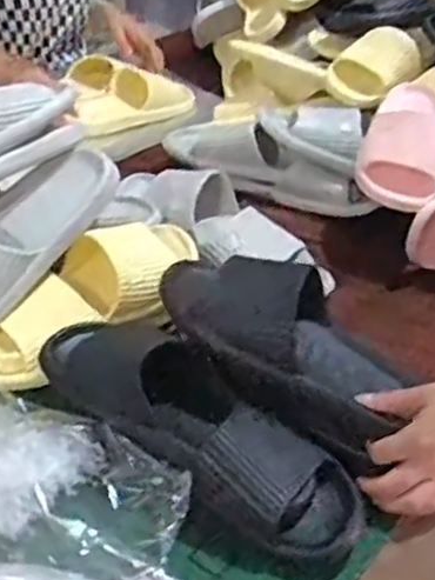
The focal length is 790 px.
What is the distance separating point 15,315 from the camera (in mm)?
785

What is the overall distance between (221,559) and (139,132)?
33.20 inches

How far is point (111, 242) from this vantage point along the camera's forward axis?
2.671 feet

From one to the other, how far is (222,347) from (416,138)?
44.7 cm

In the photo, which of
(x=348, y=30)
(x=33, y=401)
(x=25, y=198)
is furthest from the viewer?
(x=348, y=30)

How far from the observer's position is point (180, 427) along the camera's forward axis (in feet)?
2.165

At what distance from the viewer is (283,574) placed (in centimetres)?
60.9

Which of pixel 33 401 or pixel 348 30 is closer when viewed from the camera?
pixel 33 401

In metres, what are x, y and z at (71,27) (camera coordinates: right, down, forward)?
(-0.272, -0.487, 1.470)

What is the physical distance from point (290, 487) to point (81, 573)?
6.91 inches

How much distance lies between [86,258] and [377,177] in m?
0.396

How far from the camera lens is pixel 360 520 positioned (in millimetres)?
641

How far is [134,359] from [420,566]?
287mm

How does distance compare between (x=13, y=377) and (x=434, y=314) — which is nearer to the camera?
(x=13, y=377)

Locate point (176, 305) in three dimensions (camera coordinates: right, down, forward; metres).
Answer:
(-0.036, 0.013, 0.704)

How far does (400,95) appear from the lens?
3.556 feet

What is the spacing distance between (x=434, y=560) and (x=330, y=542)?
0.285 feet

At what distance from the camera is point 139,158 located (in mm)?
1194

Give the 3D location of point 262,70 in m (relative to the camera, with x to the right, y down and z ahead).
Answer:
(0.071, -0.342, 1.225)

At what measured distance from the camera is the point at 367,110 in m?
1.128

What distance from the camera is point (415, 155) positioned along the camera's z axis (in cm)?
96.9

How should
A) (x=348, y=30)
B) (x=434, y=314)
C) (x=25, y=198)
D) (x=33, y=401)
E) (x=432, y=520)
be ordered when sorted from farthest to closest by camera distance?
(x=348, y=30), (x=434, y=314), (x=25, y=198), (x=33, y=401), (x=432, y=520)

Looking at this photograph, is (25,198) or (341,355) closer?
(341,355)
